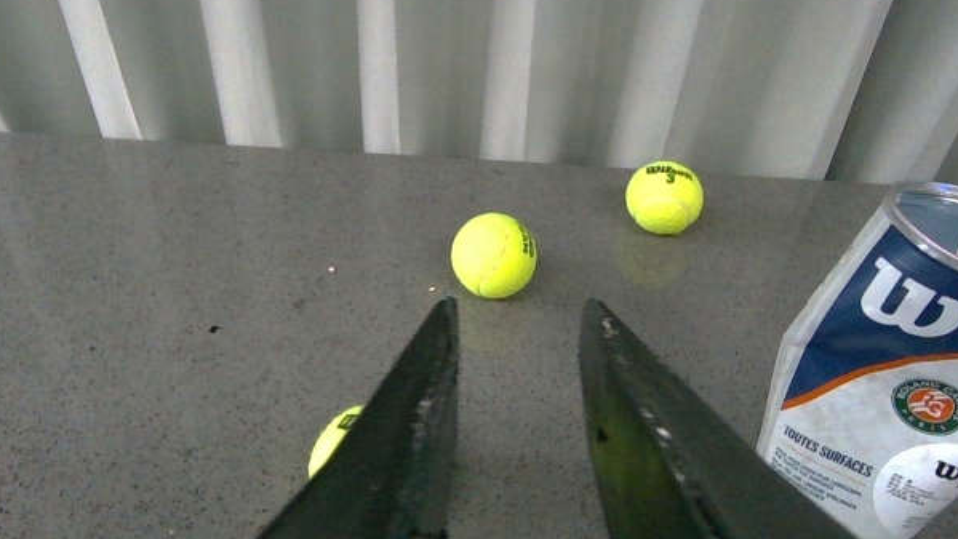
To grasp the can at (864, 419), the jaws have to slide right.
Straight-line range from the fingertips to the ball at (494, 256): 37.6 centimeters.
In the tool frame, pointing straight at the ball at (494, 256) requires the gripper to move down.
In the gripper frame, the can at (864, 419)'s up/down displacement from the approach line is 17.0 centimeters down.
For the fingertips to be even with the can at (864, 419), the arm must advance 12.3 centimeters.
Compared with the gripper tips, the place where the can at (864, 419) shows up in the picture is lower.
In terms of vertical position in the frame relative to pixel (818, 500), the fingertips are further up.
